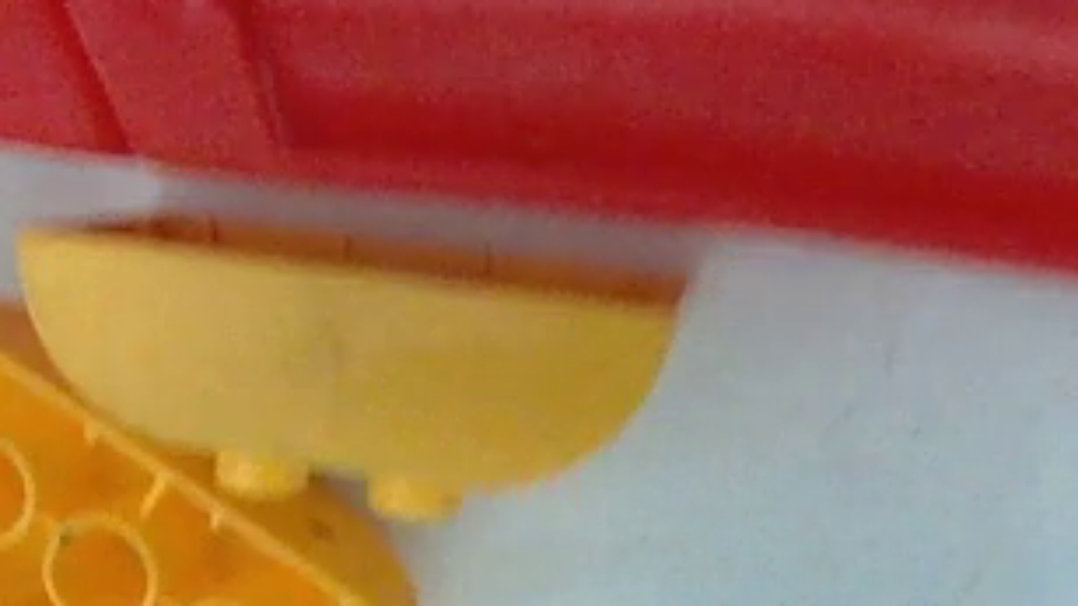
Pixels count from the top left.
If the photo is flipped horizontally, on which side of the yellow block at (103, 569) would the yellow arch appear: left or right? left
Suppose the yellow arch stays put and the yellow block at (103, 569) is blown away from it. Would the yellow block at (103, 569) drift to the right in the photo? no
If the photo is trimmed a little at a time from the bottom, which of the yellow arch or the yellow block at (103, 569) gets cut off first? the yellow block
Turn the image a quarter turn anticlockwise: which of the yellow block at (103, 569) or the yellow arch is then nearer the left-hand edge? the yellow arch
